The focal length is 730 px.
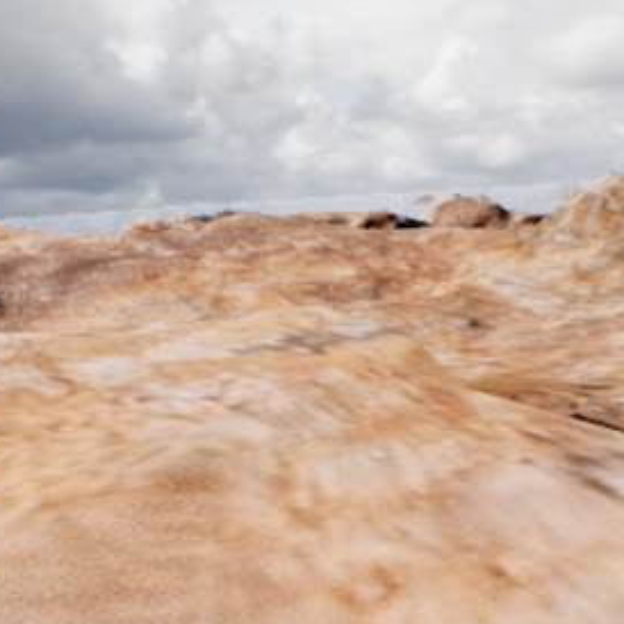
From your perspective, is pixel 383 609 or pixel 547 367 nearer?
pixel 383 609

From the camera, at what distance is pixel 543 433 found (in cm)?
503

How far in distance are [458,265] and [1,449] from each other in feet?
63.2

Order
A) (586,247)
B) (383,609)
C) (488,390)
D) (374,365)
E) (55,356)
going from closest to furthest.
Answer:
(383,609), (374,365), (55,356), (488,390), (586,247)

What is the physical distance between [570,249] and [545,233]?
1.87 metres

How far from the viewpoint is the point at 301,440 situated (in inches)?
189

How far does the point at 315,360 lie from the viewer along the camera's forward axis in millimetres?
6461

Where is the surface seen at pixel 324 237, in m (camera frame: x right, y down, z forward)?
(0.27, -2.17, 24.23)

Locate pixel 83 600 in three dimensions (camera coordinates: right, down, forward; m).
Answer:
(-0.98, 1.24, 2.88)

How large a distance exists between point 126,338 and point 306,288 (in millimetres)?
10044

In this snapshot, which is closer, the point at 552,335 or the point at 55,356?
the point at 55,356

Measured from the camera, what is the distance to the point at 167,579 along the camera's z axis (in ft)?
10.3

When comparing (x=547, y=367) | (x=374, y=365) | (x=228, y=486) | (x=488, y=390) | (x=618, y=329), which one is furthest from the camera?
(x=618, y=329)

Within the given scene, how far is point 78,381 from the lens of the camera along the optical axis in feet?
20.3

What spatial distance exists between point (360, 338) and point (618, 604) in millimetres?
4269

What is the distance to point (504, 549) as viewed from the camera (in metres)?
3.45

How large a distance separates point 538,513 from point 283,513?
132cm

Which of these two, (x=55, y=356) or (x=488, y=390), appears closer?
(x=55, y=356)

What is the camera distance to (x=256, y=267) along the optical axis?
64.8ft

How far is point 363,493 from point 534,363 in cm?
677

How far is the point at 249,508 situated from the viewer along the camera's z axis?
3833 mm

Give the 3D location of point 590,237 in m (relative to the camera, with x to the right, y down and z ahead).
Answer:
(7.87, -1.87, 22.79)

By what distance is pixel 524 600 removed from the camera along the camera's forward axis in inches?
120
